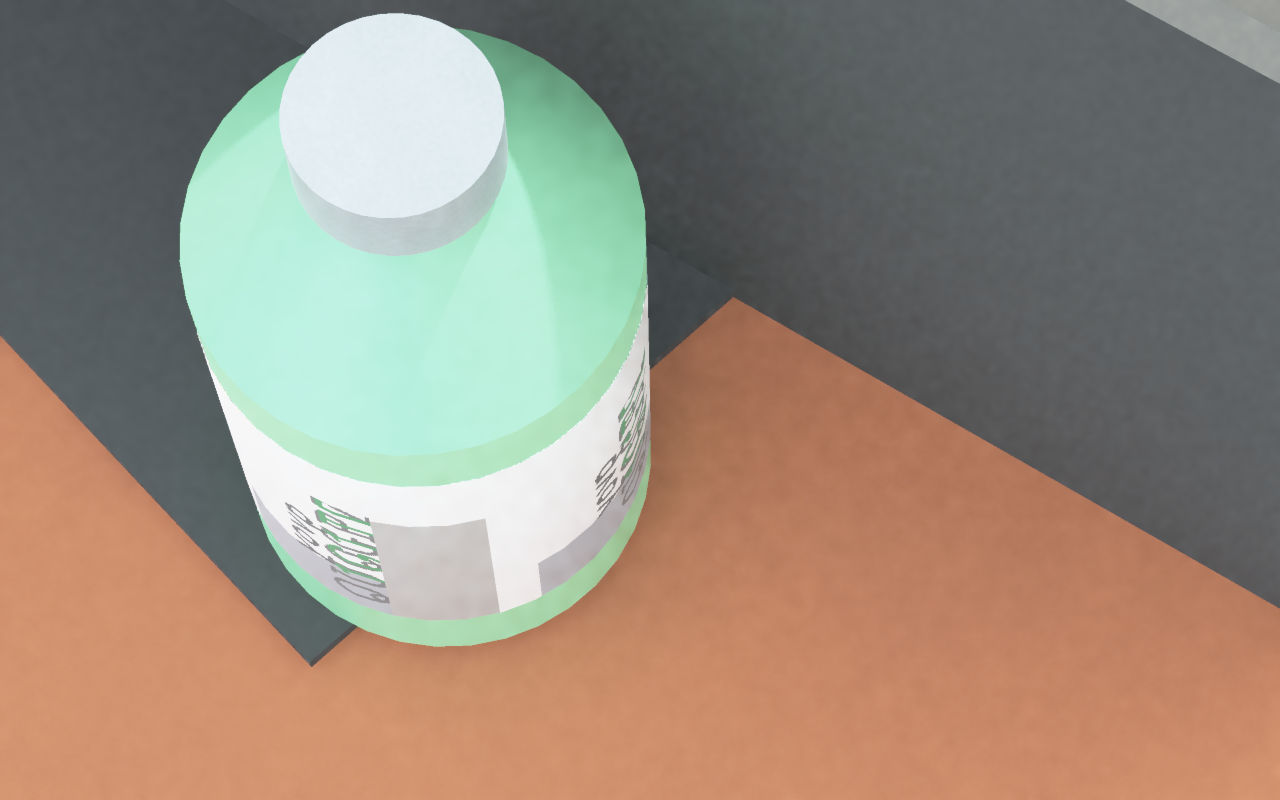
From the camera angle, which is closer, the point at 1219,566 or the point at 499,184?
the point at 499,184

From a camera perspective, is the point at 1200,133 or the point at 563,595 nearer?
the point at 1200,133

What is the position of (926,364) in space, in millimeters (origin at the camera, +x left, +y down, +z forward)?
(-47, -6, 603)

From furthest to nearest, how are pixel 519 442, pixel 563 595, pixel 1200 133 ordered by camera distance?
1. pixel 563 595
2. pixel 519 442
3. pixel 1200 133

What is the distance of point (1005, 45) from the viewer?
1.598ft

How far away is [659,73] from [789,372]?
0.079 m

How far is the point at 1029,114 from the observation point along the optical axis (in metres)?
0.501

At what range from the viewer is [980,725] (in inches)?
23.65

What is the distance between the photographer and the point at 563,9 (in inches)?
22.12

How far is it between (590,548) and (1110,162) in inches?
4.97

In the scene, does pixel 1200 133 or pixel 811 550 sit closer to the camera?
pixel 1200 133

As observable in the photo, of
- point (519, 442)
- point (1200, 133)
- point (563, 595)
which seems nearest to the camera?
point (1200, 133)

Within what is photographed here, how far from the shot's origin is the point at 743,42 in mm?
534

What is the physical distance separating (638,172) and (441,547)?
0.271ft

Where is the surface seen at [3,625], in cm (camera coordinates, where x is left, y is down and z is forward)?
(10.6, 3.7, 60.8)

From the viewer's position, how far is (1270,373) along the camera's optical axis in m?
0.529

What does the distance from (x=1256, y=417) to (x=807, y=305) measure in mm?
93

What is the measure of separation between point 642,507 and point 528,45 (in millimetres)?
83

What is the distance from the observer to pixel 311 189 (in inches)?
19.06

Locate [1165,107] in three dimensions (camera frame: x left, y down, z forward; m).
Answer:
(-0.068, -0.038, 0.476)

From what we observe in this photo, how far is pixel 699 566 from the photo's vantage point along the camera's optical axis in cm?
61.1

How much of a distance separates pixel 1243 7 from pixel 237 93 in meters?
0.177

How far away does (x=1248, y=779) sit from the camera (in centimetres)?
59.7
